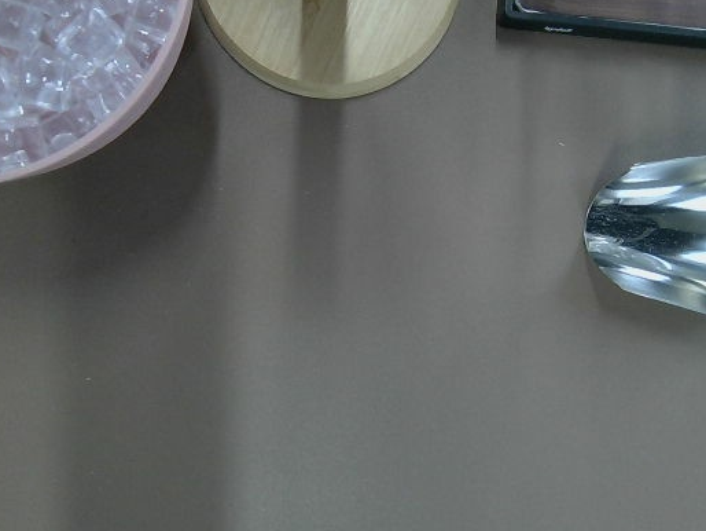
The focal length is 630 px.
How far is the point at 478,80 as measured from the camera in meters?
0.365

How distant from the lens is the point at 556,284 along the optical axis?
37.0 centimetres

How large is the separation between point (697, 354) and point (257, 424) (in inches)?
10.28

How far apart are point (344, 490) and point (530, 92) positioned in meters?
0.253

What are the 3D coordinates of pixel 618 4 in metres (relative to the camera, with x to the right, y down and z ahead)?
(0.153, -0.150, 0.362)

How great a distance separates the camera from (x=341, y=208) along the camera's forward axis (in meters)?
0.362

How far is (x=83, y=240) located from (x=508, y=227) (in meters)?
0.241

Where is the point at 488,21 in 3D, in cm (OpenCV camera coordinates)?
(7.8, -14.1, 36.5)

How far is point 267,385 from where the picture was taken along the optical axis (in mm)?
362

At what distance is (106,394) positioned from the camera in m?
0.357

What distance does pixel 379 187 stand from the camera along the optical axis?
36.3 cm

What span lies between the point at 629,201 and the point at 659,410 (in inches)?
4.95

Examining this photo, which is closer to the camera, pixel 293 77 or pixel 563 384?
pixel 293 77

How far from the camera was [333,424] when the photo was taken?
364mm

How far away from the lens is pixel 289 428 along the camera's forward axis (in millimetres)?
363

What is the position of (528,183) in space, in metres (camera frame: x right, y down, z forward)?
(0.102, -0.048, 0.368)

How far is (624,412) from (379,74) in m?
0.241

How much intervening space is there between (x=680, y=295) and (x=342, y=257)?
18.9cm

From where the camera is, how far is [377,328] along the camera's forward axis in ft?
1.196
